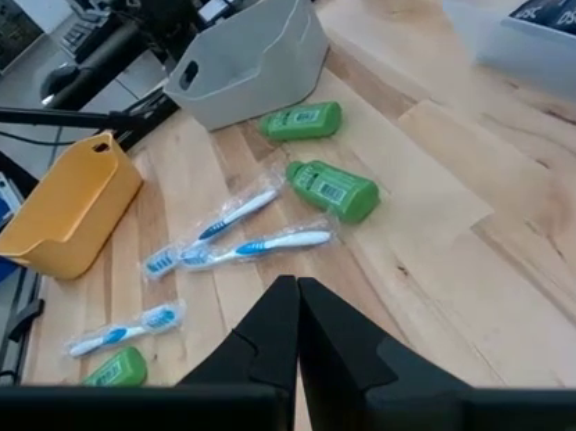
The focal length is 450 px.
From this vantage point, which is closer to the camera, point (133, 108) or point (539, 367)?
point (539, 367)

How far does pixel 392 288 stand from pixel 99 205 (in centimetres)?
41.0

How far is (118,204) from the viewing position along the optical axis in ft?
1.958

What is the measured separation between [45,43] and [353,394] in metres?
5.854

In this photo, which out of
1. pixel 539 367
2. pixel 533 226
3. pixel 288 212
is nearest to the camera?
pixel 539 367

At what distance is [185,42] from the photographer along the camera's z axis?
27.71 inches

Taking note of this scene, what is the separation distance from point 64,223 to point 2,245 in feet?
0.321

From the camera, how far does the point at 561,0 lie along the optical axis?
0.365 metres

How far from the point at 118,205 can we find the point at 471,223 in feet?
1.486

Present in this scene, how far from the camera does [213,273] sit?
0.427 m

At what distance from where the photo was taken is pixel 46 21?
15.701 ft

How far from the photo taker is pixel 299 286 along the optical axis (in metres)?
0.099

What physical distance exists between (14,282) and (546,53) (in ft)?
10.374

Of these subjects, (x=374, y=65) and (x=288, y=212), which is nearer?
(x=288, y=212)

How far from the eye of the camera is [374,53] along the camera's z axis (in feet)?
1.704

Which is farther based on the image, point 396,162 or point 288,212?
point 288,212

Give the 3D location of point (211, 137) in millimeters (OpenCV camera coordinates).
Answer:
(-105, -106, 609)

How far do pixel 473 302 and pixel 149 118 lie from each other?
60.7 centimetres

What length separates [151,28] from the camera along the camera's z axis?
661 millimetres

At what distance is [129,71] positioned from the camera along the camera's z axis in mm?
1115

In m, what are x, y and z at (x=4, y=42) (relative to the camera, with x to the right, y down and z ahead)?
(-3.134, -1.922, 4.744)

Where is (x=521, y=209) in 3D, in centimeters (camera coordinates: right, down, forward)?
(15.1, -0.4, 30.3)

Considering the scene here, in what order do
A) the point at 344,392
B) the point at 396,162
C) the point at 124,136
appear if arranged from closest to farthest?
the point at 344,392 → the point at 396,162 → the point at 124,136
